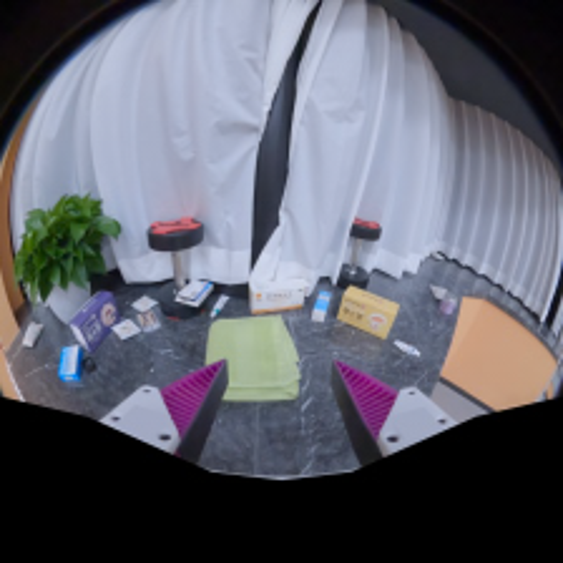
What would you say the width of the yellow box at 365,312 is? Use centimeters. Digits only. 11.3
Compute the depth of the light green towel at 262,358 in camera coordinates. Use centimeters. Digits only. 47.5
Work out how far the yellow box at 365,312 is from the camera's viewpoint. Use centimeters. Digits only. 60.6
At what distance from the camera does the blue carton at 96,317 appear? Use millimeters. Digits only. 427
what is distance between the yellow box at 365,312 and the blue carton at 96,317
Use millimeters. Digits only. 769
